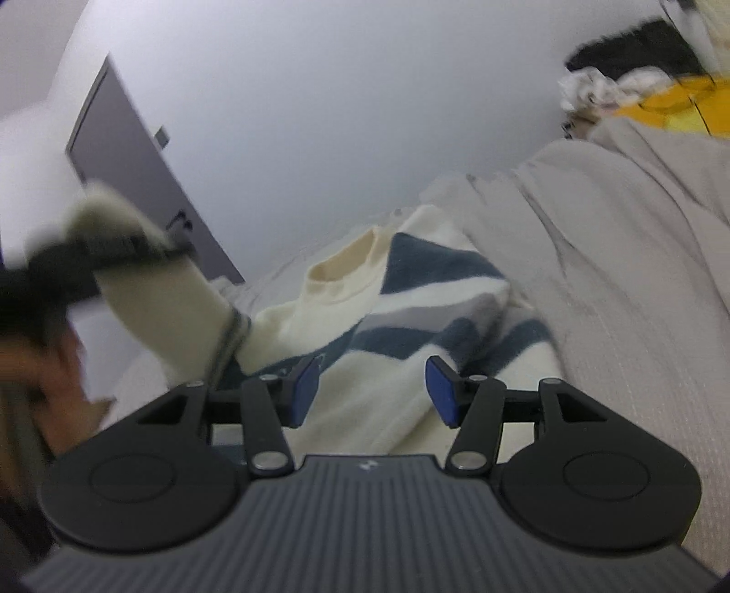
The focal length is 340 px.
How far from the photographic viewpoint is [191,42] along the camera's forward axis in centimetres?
98.1

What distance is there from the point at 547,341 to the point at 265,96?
4.168 ft

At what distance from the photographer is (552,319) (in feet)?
0.818

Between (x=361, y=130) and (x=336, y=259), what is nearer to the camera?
(x=336, y=259)

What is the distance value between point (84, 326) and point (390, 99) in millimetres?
2089

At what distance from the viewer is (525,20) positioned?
688mm

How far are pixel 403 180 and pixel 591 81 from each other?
719mm

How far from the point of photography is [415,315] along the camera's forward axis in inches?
11.75

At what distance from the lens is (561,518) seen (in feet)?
0.125

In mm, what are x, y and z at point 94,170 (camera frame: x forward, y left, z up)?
(1540, 1825, 772)

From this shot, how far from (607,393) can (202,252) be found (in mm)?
1878

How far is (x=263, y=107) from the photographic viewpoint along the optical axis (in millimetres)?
1115

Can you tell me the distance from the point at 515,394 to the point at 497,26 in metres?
1.090

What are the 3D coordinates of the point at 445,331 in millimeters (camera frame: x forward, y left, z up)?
(263, -57, -35)

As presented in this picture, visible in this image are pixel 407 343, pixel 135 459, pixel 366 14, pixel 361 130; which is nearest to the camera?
pixel 135 459

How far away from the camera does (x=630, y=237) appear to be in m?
0.239

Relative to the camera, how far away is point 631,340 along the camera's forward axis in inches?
7.24

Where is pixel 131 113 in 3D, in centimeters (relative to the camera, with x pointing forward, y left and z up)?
(125.8, 127.5, 92.1)

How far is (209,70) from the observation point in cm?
105.3

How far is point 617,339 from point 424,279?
0.193 metres

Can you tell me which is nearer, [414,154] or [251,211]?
[414,154]

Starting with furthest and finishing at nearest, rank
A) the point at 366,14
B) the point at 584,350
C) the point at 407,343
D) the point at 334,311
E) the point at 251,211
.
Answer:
the point at 251,211
the point at 366,14
the point at 334,311
the point at 407,343
the point at 584,350

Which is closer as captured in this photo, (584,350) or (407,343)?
(584,350)
